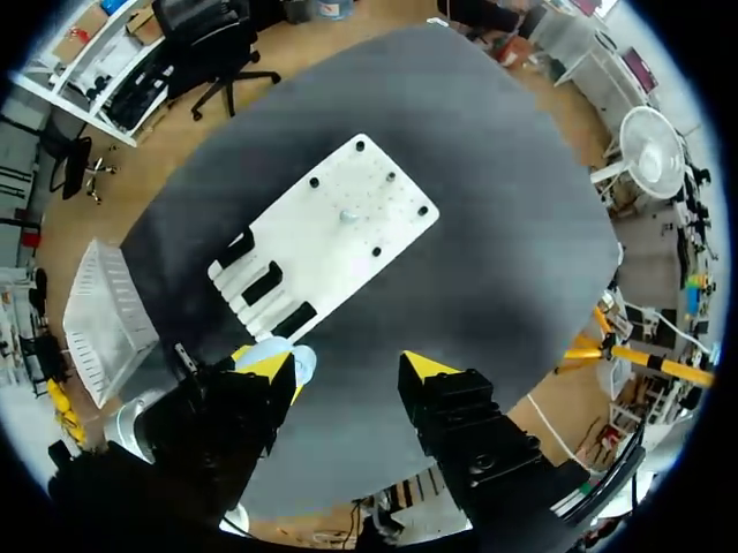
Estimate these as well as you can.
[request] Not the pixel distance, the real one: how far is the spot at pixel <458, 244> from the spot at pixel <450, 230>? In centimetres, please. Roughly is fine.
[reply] About 2cm, straight-line.
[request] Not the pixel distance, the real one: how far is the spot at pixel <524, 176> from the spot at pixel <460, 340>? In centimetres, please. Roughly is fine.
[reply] About 28cm, straight-line.
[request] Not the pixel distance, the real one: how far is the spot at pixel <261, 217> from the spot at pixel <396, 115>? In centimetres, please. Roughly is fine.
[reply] About 25cm, straight-line.
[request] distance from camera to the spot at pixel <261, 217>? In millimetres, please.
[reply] Its depth is about 308mm.
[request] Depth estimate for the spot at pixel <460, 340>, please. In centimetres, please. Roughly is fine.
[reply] Roughly 30cm.
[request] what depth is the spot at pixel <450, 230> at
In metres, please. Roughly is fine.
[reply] That's 0.31m.
